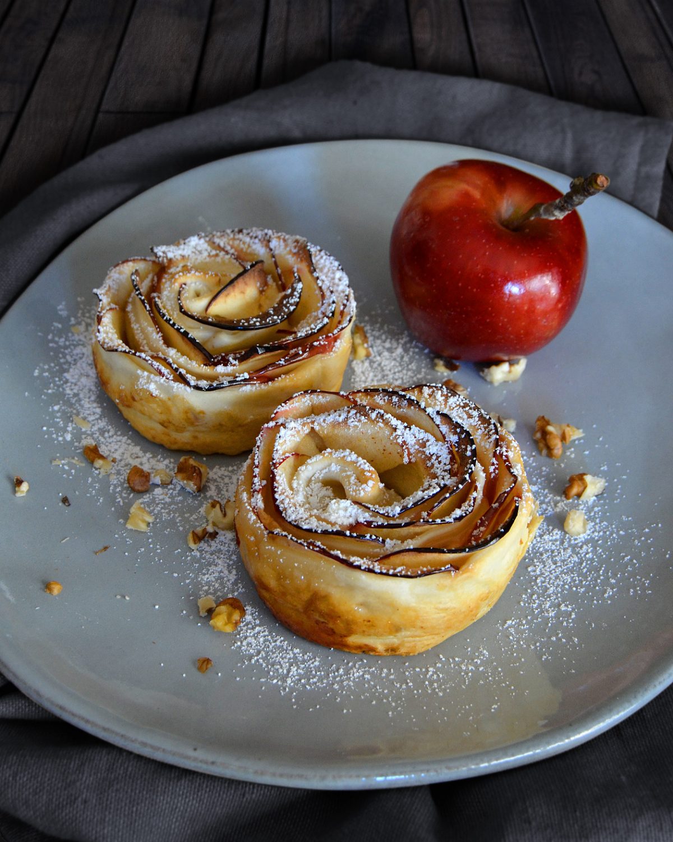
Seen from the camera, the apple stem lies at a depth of 41.6 centimetres.
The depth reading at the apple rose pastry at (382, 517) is 35.7 centimetres.
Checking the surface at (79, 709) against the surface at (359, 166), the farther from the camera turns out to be the surface at (359, 166).
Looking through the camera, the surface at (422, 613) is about 35.5 centimetres away.
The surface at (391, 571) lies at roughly 34.9 centimetres from the camera.
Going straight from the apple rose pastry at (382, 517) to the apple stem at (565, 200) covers 12.9 centimetres.
